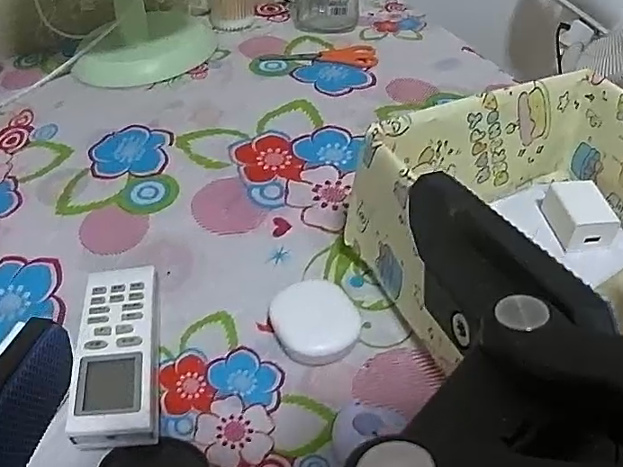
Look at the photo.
[request] Moving the white round case at 315,325 horizontally to reach the yellow cartoon-print box at 516,121: right or left?
[reply] Right.
[request] For the white charger, the stationary target, which direction must the white remote be moved horizontally in the image?
[reply] Right.
[request] In terms of width, is the white round case at 315,325 larger than 2 cm?
[reply] Yes.
[request] To land on the white round case at 315,325, should the yellow cartoon-print box at 516,121 move up or down on screen?
[reply] Down.
[request] On screen, must the white remote move down or up to reach the yellow cartoon-print box at 516,121?
[reply] Up.
